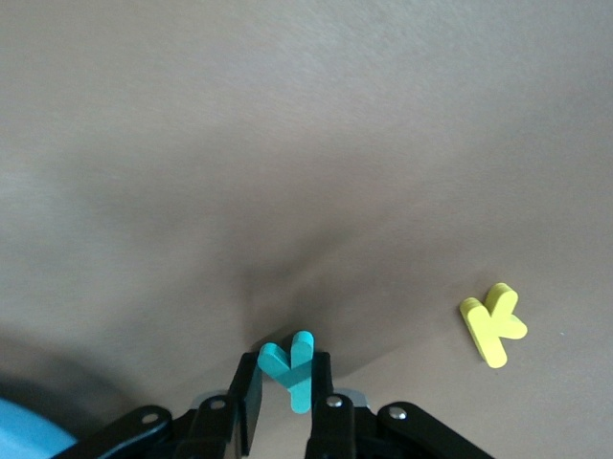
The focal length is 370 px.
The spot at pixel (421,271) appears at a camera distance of 15.0 centimetres.
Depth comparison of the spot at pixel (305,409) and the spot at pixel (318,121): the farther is the spot at pixel (305,409).
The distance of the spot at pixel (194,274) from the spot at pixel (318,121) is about 7.5 centimetres.
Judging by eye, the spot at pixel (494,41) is 12.5 centimetres from the camera.
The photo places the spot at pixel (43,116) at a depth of 12.6 centimetres.
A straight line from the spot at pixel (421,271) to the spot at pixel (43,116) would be 14.9 centimetres long.
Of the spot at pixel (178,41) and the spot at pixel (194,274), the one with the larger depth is the spot at pixel (194,274).
